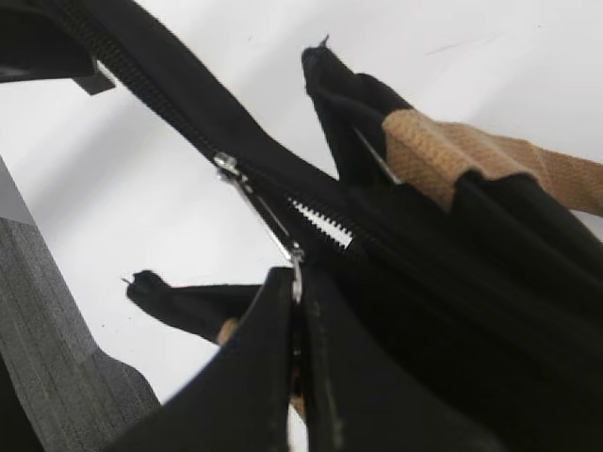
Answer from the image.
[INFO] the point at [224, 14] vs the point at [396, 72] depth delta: 7 centimeters
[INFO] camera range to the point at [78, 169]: 43 centimeters
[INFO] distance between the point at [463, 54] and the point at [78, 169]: 35 centimeters
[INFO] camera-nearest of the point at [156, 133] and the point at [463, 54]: the point at [463, 54]
